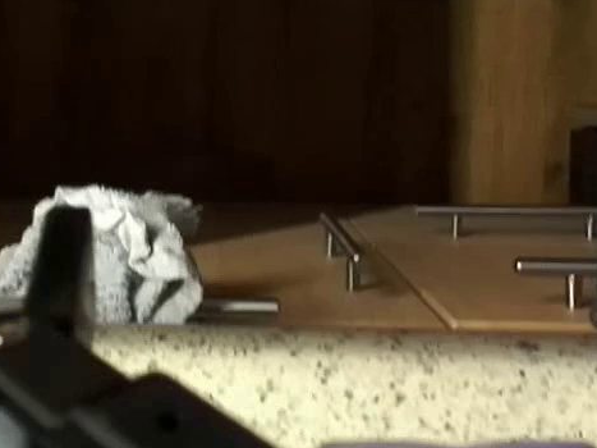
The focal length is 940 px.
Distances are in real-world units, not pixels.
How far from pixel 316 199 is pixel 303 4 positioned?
25.6 cm

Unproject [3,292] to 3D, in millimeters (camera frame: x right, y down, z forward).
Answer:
(-150, 35, 464)

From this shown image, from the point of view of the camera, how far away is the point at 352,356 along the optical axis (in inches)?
16.28

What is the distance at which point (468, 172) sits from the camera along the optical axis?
1.27 metres

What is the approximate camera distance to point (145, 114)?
47.72 inches

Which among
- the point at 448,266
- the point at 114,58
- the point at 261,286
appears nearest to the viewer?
the point at 261,286

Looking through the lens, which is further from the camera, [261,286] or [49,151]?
[49,151]

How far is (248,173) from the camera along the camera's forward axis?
1.24m

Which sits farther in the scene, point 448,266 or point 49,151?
point 49,151

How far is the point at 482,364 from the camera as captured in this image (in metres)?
0.42

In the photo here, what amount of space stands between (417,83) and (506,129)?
0.13m

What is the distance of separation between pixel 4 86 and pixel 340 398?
2.947 feet

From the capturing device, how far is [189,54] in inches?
47.63

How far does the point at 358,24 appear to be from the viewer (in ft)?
4.04

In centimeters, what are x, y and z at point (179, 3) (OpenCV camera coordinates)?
(-15.5, -28.9, 119.9)

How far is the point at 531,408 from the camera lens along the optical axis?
1.383 feet

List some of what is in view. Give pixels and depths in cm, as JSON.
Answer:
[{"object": "grey cloth", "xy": [136, 254], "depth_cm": 47.6}]
